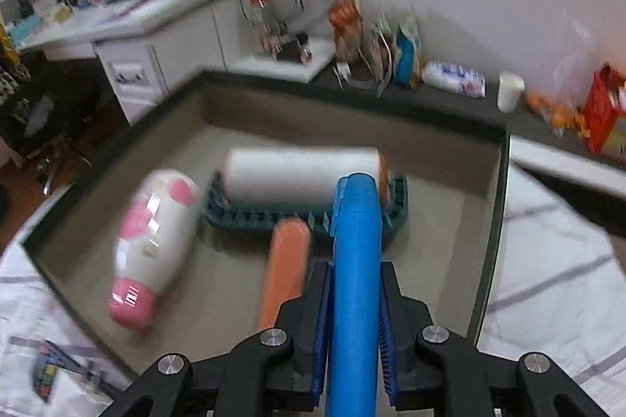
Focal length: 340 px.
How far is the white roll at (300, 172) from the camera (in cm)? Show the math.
Real size ≈ 4.0 cm
Endpoints: (300, 148), (300, 211)
Apparent size = 211 - 148 = 63 px
Depth = focal length · real size / apparent size = 340 · 4.0 / 63 = 21.6 cm
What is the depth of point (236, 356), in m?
0.067
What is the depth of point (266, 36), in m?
0.974
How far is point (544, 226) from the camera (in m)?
0.214
